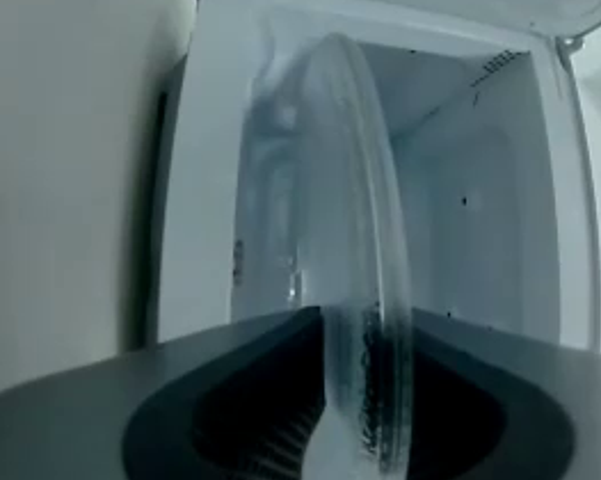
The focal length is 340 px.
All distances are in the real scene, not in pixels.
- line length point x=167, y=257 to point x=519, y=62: 9.0 in
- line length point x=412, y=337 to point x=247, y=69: 5.1 in
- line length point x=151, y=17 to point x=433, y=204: 11.8 in
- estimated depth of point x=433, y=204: 13.3 in
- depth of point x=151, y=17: 5.1 in
